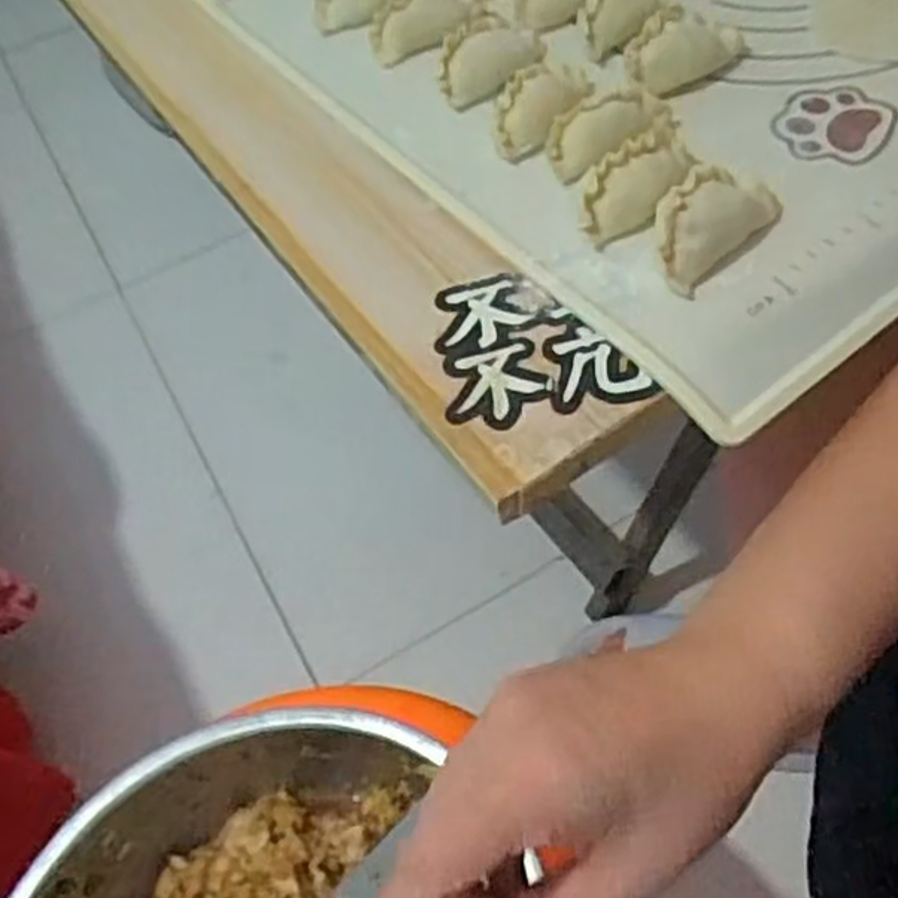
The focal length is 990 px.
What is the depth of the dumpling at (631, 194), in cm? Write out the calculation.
Opposite edges: (582, 227), (685, 147)
Actual span ~ 5.1 cm
Span in the image = sqrt((685 - 582)**2 + (227 - 147)**2) = 130 px
Depth = focal length * actual span / span in the image = 990 * 5.1 / 130 = 38.8 cm
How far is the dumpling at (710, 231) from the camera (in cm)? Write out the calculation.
Opposite edges: (665, 277), (767, 188)
Actual span ~ 5.1 cm
Span in the image = sqrt((767 - 665)**2 + (277 - 188)**2) = 135 px
Depth = focal length * actual span / span in the image = 990 * 5.1 / 135 = 37.4 cm
